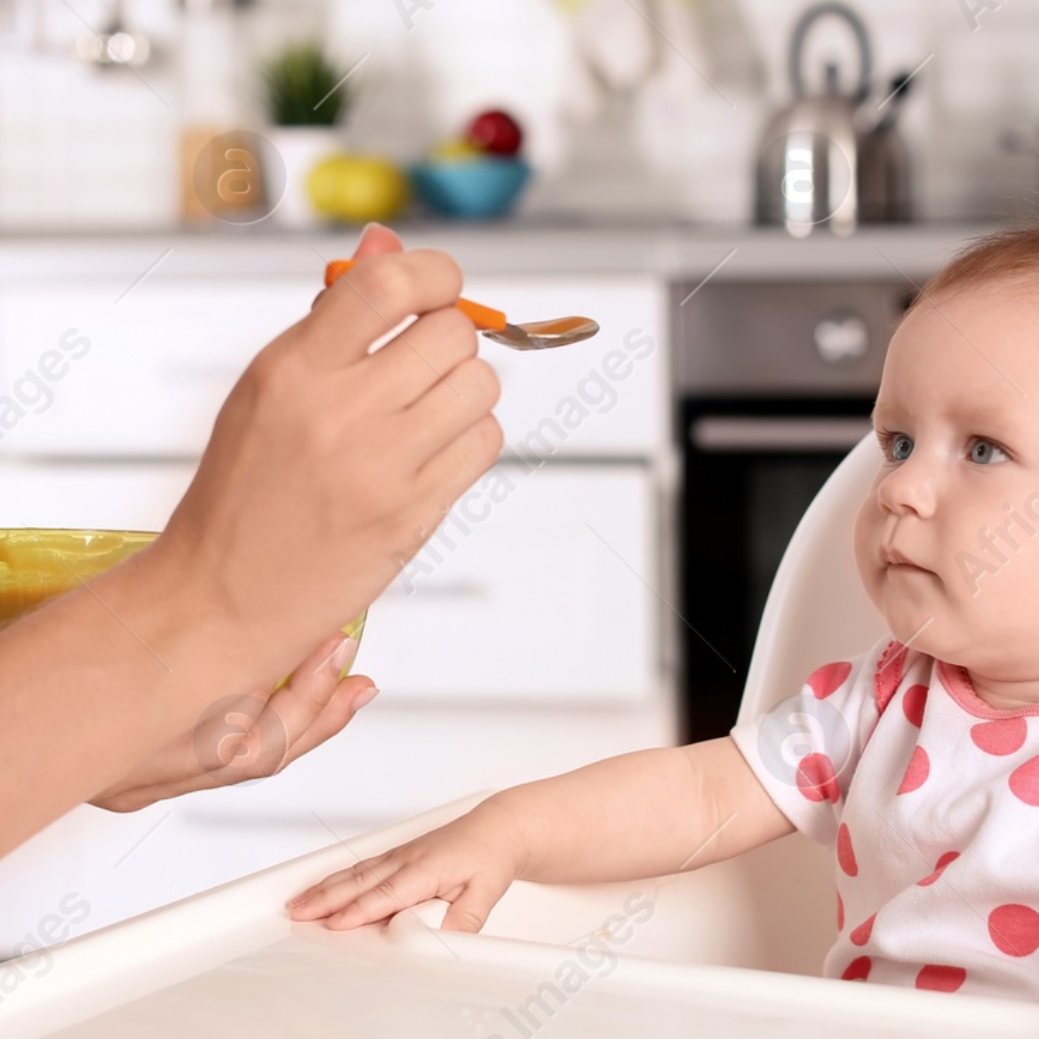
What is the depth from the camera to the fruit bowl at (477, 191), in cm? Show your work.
Edge pixels: (410, 181), (529, 181)
Physical size across the line of sight ~ 16.4 cm
Size in the image = 529 - 410 = 119 px
Focal length ~ 1970 px
Depth = focal length * physical size / size in the image = 1970 * 16.4 / 119 = 271.5 cm
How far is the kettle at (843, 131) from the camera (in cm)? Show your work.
Edge pixels: (833, 0), (833, 232)
Physical size across the line of sight ~ 29.9 cm
Size in the image = 232 - 0 = 232 px
Depth = focal length * physical size / size in the image = 1970 * 29.9 / 232 = 253.9 cm
